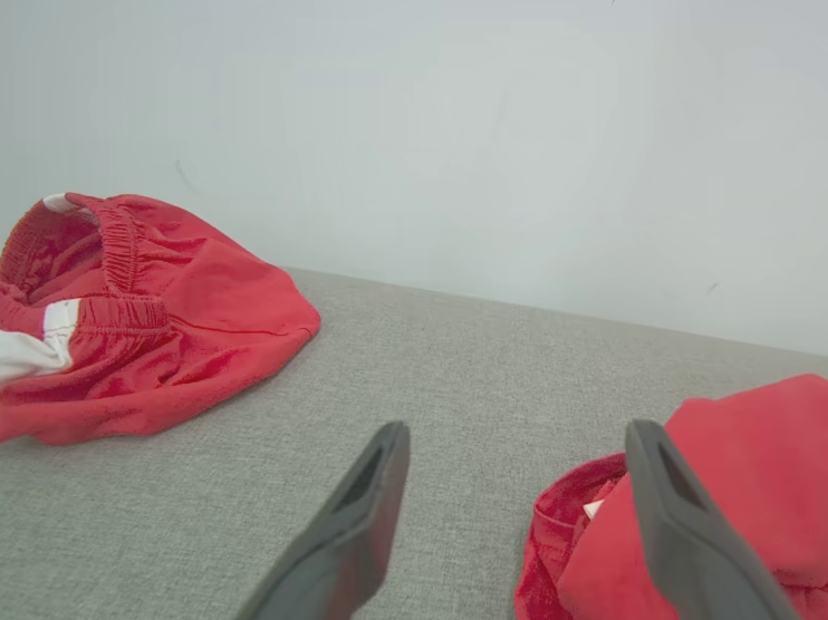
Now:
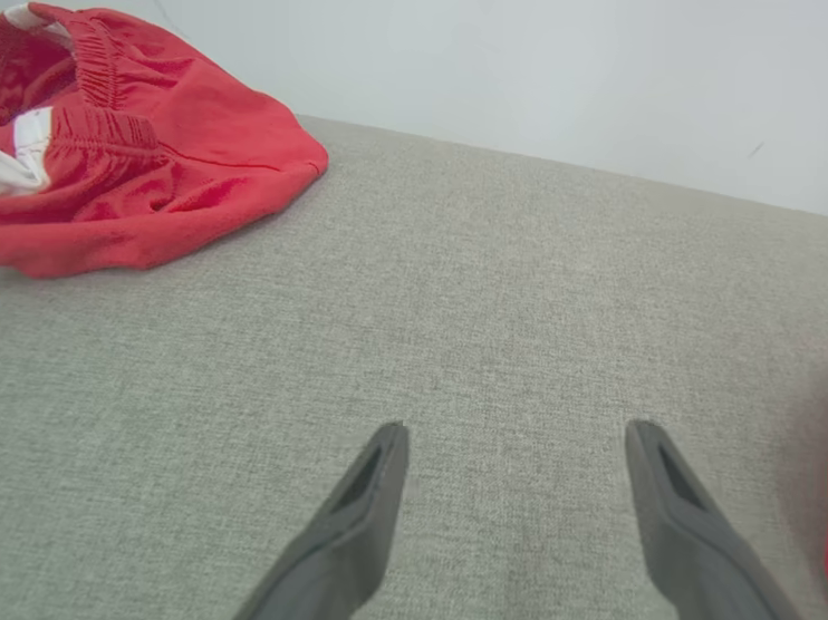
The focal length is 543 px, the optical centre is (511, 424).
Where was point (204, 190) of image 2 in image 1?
[207, 361]
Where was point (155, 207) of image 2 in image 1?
[162, 380]
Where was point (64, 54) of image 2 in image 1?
[91, 229]
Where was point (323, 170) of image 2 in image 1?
[315, 332]
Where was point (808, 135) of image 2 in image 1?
[758, 273]
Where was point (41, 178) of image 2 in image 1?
[65, 359]
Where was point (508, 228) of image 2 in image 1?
[477, 382]
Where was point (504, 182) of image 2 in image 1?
[477, 336]
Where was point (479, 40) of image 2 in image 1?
[461, 200]
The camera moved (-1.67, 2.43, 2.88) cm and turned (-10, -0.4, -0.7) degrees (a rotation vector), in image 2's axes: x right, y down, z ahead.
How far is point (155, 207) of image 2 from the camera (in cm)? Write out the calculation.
Match in image 1: (162, 380)
Lens distortion: too large to triangulate
Depth ≈ 23.7 cm
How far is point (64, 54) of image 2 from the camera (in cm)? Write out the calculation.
Match in image 1: (91, 229)
Lens distortion: too large to triangulate
Depth ≈ 30.6 cm
